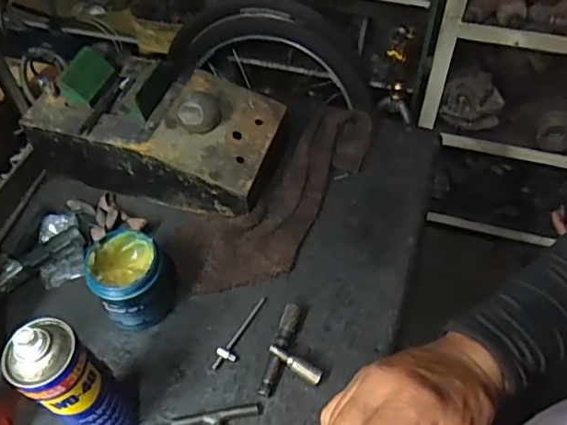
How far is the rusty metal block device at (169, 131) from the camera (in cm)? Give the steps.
Opposite edges: (32, 101), (274, 163)
Actual span across the line of sight ≈ 37.4 cm
Apparent span = sqrt((274 - 32)^2 + (163 - 101)^2) = 250 px
Focal length ≈ 540 px
Distance from the camera = focal length * actual span / apparent span = 540 * 37.4 / 250 = 80.8 cm
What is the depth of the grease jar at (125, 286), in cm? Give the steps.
Opposite edges: (130, 229), (130, 329)
Actual span across the line of sight ≈ 12.6 cm
Apparent span = 329 - 229 = 100 px
Distance from the camera = focal length * actual span / apparent span = 540 * 12.6 / 100 = 68.0 cm
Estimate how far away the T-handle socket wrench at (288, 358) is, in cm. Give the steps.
Opposite edges: (290, 303), (268, 397)
Actual span across the line of sight ≈ 11.8 cm
Apparent span = sqrt((290 - 268)^2 + (397 - 303)^2) = 97 px
Distance from the camera = focal length * actual span / apparent span = 540 * 11.8 / 97 = 65.7 cm
